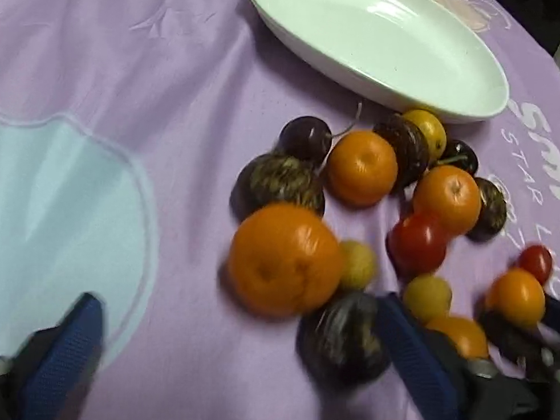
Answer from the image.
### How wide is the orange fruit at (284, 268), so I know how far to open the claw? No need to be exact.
43 millimetres

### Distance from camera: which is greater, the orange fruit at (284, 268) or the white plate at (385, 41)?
The white plate

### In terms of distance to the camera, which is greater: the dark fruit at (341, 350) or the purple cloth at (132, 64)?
The purple cloth

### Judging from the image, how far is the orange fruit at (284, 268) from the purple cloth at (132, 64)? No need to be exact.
177 millimetres

